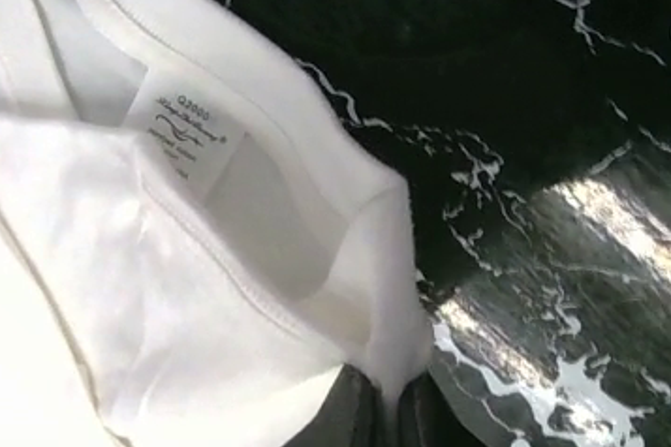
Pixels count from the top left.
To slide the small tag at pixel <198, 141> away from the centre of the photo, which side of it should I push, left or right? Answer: right
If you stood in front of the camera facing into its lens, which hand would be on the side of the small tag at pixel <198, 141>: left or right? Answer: right
